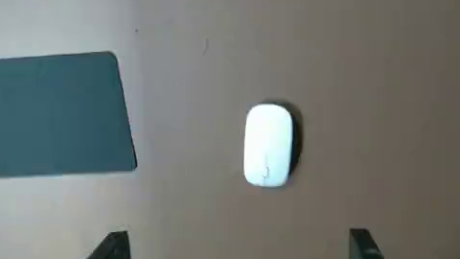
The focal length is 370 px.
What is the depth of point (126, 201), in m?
0.512
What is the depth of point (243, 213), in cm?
51.2
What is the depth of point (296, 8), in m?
0.426
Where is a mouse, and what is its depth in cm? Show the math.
Location: (268, 145)
Edge pixels: (265, 187), (271, 103)
Size in pixels = √((271 - 265)² + (187 - 103)²) = 84 px
True size ≈ 11.0 cm
Distance = focal length × true size / size in pixels = 370 × 11.0 / 84 = 48.5 cm
